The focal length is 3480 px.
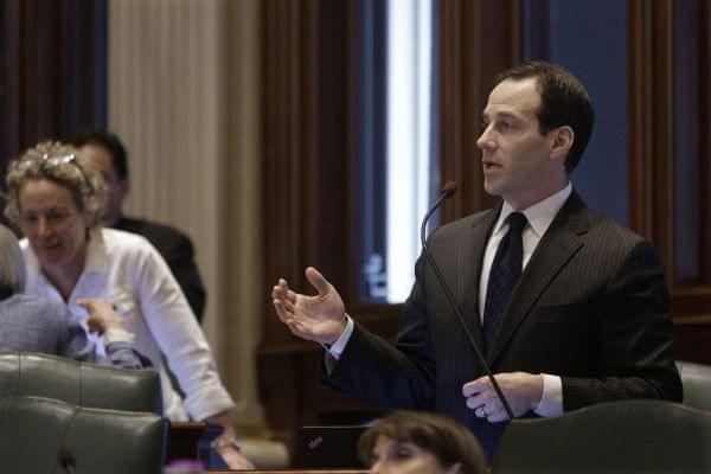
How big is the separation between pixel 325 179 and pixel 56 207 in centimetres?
394

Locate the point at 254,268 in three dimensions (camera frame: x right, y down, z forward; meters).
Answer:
(-0.44, 0.14, 15.26)

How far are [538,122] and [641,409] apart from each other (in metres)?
2.14

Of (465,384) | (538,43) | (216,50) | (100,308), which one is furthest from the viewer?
(216,50)

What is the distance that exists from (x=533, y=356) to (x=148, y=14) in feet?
27.9

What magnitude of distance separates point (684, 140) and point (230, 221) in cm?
462

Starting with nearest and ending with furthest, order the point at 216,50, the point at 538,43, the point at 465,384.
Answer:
the point at 465,384, the point at 538,43, the point at 216,50

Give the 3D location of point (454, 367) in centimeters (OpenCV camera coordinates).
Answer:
(21, 28, 750)

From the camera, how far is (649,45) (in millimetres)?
11336

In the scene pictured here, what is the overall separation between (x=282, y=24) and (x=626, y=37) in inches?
132

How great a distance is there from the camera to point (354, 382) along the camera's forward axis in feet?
24.9

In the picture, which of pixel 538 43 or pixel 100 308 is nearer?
pixel 100 308

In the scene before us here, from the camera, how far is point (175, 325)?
11.0m

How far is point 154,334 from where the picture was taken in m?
11.1

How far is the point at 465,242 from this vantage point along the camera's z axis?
7.76 meters

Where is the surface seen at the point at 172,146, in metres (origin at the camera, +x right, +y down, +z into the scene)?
(-0.82, -0.41, 15.60)

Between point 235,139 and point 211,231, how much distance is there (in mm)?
426

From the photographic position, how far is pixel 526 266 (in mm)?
7445

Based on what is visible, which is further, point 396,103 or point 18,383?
point 396,103

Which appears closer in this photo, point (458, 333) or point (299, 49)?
point (458, 333)

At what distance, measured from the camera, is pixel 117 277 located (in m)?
11.0

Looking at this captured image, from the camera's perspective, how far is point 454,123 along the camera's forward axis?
1312 centimetres

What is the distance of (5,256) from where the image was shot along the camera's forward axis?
9.48 m
